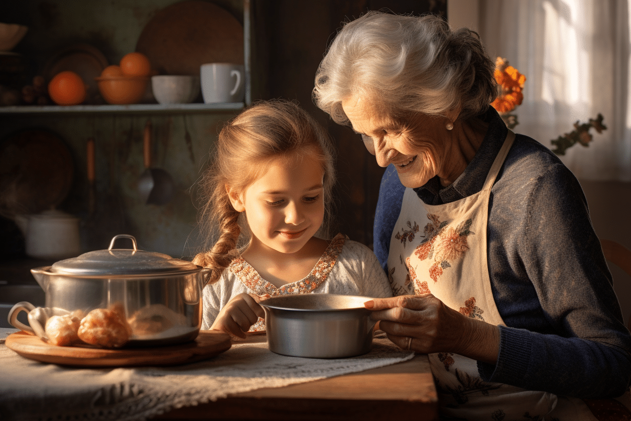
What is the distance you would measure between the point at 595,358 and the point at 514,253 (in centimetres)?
24

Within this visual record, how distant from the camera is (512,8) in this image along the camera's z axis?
9.41 ft

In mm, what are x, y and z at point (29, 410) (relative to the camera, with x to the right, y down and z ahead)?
(-333, 232, 688)

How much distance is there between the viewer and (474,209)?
127 cm

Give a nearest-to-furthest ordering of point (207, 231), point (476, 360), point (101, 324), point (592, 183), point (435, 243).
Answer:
point (101, 324) → point (476, 360) → point (435, 243) → point (207, 231) → point (592, 183)

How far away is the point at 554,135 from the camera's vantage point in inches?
115

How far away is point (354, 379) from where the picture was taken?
78 cm

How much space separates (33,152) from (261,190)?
1740 mm

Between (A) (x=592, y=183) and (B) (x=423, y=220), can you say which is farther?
(A) (x=592, y=183)

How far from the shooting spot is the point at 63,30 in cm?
262

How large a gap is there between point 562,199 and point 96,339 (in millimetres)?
875

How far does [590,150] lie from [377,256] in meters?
1.81

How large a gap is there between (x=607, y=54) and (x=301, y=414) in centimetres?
273

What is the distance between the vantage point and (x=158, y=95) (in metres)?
2.28

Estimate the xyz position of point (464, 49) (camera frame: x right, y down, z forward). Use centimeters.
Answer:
(31, -34, 127)

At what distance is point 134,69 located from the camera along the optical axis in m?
2.33

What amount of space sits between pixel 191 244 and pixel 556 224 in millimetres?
1829

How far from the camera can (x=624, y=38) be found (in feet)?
9.32

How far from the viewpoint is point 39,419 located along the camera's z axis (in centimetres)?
68

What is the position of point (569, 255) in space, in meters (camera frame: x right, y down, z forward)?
(0.48, 0.08, 1.12)

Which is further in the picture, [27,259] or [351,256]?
[27,259]

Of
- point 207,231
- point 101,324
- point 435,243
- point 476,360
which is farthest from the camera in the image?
point 207,231

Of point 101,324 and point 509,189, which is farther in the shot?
point 509,189
